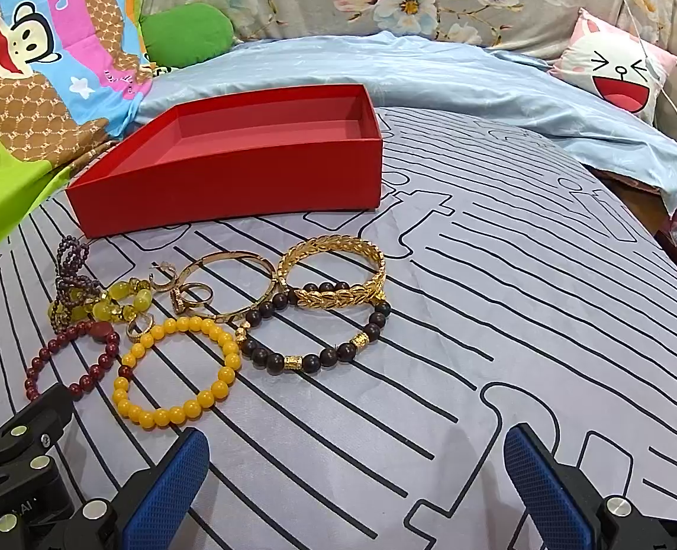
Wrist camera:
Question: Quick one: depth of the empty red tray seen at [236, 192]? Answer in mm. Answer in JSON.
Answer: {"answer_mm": 238}

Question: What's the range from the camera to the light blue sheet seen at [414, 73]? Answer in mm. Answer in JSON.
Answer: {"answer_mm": 594}

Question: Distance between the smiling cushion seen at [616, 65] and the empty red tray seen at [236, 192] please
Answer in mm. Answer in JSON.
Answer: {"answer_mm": 1217}

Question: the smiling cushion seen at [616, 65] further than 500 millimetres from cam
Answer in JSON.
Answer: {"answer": true}

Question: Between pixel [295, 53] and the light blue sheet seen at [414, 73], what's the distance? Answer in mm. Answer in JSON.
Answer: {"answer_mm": 448}

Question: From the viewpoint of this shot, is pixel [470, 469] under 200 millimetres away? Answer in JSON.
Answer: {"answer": true}

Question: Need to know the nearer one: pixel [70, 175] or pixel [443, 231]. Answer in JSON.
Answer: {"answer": "pixel [443, 231]"}

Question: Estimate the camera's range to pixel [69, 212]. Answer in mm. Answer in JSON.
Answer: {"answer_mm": 308}

